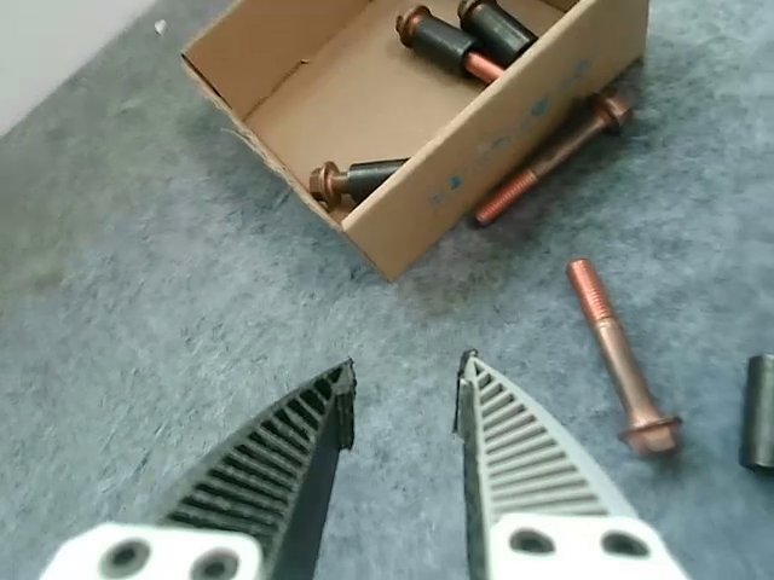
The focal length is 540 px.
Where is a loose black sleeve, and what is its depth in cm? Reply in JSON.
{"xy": [760, 412], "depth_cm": 16.3}
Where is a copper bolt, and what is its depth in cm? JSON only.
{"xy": [618, 355], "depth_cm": 18.7}
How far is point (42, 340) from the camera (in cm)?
30.7
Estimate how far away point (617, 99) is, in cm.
21.9
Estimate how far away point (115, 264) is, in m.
0.309
